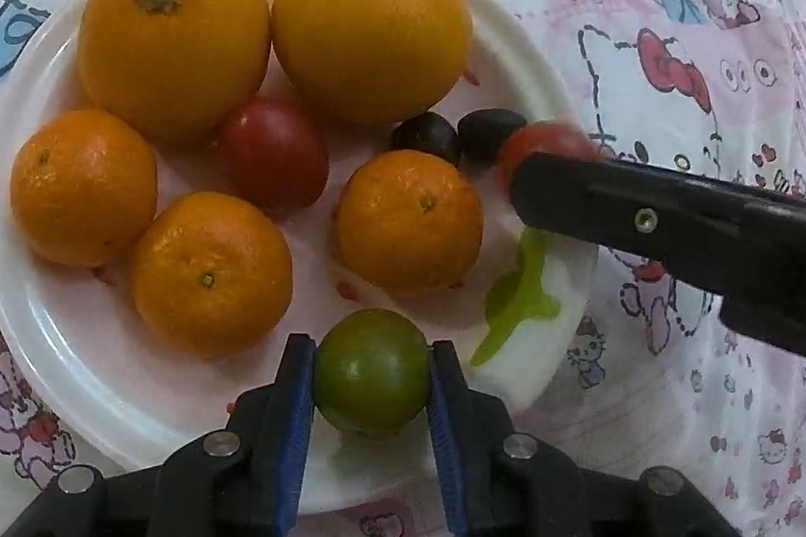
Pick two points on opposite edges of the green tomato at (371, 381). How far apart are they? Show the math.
Real size: about 3.2 cm
Edge pixels: (371, 308), (371, 439)
Size in pixels = 439 - 308 = 131 px
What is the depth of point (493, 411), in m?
0.090
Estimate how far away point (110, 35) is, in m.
0.109
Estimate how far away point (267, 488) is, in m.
0.070
